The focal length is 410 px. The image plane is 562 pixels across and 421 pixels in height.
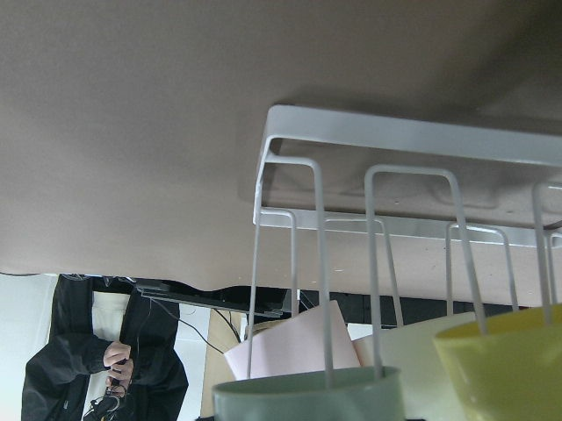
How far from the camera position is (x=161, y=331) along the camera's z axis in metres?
1.446

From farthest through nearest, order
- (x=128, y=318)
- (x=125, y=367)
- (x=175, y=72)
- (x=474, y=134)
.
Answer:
(x=128, y=318)
(x=125, y=367)
(x=474, y=134)
(x=175, y=72)

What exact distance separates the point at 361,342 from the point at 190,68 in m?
0.177

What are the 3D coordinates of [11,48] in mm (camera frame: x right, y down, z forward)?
(-94, -57, 141)

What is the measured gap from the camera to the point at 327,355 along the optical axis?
169mm

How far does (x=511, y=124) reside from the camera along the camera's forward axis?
170 mm

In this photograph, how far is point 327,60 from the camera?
139 millimetres

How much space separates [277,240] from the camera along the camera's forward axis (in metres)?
0.372

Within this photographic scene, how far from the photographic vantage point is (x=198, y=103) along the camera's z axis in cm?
16.7

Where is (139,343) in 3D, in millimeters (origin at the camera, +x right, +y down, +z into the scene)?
(-483, 444, 1386)

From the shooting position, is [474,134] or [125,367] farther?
[125,367]

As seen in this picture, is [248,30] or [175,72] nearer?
[248,30]

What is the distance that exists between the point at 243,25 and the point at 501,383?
145mm

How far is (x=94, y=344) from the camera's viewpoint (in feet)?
4.402

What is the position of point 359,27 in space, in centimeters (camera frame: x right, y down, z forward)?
(2.4, -5.7, 12.4)

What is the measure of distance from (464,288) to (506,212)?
33.3cm

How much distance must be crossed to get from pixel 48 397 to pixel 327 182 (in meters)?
1.498

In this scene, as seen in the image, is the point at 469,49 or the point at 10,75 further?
the point at 10,75

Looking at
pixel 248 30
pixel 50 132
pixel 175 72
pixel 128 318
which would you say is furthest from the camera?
pixel 128 318

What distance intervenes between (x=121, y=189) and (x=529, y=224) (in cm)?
28.6

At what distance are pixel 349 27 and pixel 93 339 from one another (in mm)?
1467

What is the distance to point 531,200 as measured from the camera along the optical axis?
0.821 feet

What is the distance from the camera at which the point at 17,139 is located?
0.678 ft
